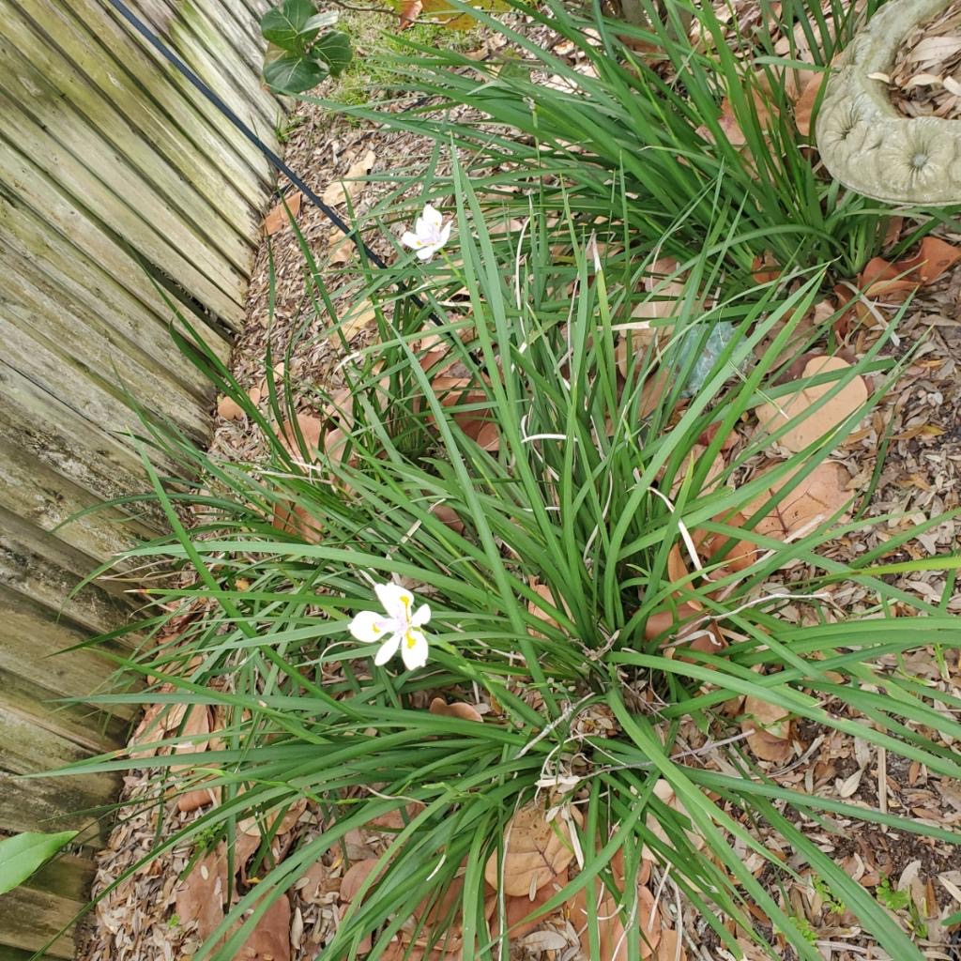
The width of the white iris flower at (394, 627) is 7 cm.
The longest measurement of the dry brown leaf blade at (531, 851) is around 13 cm.
